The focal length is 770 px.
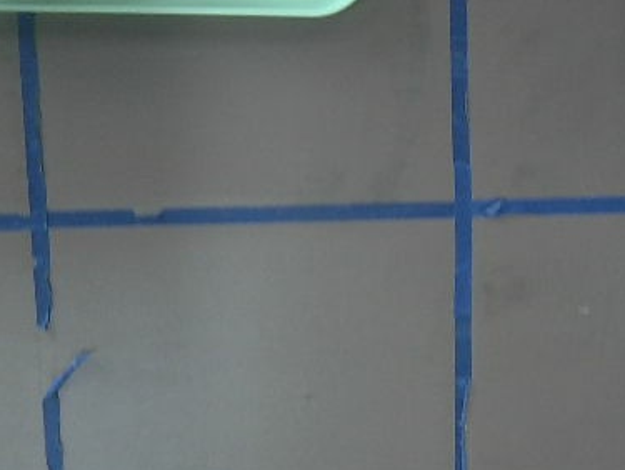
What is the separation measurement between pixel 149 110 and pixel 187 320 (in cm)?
12.3

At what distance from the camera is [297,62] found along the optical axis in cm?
43.8

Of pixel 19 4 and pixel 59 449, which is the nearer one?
pixel 19 4

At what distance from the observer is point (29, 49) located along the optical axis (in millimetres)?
447

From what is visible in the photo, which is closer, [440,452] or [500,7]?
[500,7]

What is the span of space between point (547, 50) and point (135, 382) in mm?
309

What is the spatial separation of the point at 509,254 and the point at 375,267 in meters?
0.079

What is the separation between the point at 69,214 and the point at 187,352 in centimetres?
10.5

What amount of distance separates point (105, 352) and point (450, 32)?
0.898 ft

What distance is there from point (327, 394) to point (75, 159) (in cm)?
19.9

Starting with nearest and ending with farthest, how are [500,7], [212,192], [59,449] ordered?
[500,7] < [212,192] < [59,449]

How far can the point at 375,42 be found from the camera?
0.433 m

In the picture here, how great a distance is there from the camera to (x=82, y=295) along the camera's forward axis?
1.535 ft

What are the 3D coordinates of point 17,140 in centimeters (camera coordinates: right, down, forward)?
(-16.5, -5.3, 45.6)

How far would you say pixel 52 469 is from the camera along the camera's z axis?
0.487 metres

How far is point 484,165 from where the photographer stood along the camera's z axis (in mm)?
440

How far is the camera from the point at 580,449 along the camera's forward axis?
1.522 ft

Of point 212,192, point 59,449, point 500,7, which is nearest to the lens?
point 500,7

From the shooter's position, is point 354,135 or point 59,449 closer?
point 354,135

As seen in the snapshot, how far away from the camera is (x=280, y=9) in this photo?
0.426 meters

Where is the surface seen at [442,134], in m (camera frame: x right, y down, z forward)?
(0.075, -0.058, 0.439)

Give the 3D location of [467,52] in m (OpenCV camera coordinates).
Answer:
(0.088, -0.104, 0.431)

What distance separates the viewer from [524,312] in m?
0.453
